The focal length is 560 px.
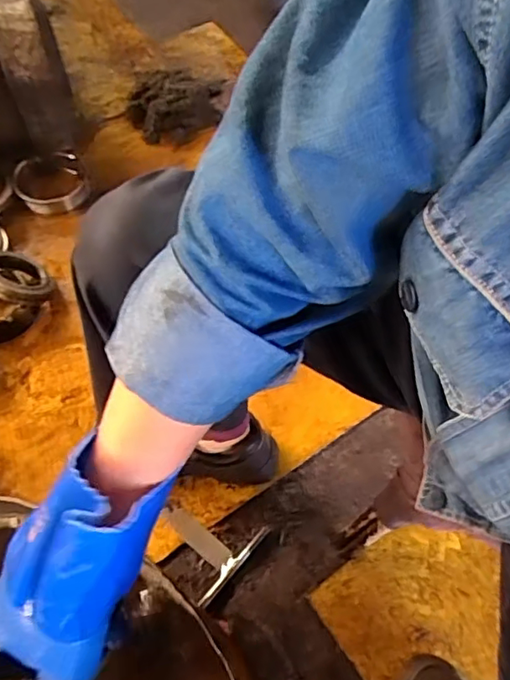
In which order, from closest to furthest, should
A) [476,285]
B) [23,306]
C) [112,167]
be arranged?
1. [476,285]
2. [23,306]
3. [112,167]

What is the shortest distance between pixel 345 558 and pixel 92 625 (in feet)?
1.561

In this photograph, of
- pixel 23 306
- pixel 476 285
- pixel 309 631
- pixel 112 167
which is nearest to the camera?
pixel 476 285

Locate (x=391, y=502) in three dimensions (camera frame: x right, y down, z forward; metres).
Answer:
(0.152, 0.179, 0.609)

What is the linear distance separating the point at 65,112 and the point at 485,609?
1.028 m

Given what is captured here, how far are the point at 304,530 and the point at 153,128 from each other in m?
0.731

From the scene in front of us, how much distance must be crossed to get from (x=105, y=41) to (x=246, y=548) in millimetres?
930

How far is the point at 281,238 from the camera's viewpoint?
27.4cm

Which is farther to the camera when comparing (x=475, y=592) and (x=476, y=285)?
(x=475, y=592)

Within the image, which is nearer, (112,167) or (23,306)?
(23,306)

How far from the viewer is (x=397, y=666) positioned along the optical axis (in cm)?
68.8

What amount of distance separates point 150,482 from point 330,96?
228 mm

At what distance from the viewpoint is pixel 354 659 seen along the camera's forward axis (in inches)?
27.20

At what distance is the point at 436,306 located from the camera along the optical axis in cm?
24.9

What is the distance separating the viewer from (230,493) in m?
0.784

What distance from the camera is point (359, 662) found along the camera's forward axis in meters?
0.689

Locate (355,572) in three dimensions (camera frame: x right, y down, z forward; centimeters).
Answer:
(13.6, 30.8, 73.4)

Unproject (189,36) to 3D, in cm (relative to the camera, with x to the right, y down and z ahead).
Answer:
(-11.7, -56.2, 106.8)

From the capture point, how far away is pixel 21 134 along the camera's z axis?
1036 mm

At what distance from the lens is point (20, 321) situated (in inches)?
34.63

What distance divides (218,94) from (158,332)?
34.25 inches

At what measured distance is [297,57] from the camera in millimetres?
241

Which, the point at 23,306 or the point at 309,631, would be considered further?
the point at 23,306
